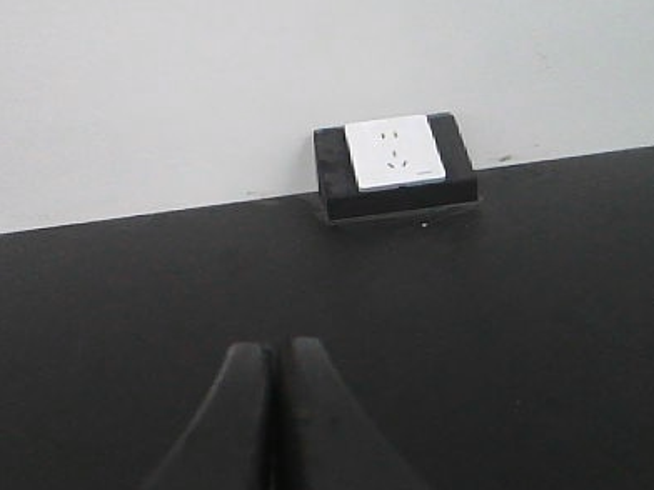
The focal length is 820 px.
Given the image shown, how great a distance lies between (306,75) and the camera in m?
0.827

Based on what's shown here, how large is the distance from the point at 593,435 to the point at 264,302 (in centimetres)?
27.1

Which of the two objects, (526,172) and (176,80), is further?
(526,172)

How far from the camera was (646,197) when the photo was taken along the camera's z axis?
774 mm

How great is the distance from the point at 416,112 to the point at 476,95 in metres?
0.064

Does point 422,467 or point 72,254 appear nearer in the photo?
point 422,467

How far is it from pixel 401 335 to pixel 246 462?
503mm

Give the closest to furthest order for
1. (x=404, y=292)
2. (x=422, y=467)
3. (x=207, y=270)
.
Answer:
(x=422, y=467), (x=404, y=292), (x=207, y=270)

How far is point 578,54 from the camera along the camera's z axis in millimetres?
856

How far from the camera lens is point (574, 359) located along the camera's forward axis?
543mm

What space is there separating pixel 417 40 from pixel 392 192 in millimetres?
163

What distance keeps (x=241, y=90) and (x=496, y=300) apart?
1.157 ft

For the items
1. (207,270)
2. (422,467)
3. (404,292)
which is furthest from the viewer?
(207,270)

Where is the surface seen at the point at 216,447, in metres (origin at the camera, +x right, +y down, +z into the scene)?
(-0.012, 0.022, 0.093)

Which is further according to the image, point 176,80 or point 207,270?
point 176,80

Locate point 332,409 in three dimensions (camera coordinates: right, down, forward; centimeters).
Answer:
(0.1, 2.0, 10.1)

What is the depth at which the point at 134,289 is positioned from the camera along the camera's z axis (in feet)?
2.286

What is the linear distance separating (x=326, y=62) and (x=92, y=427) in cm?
45.1

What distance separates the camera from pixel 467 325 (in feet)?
1.939

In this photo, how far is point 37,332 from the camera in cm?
64.1

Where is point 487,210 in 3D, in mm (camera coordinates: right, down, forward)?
(149, -33, 780)

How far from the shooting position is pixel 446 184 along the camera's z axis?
0.792 metres

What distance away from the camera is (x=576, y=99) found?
0.875 meters
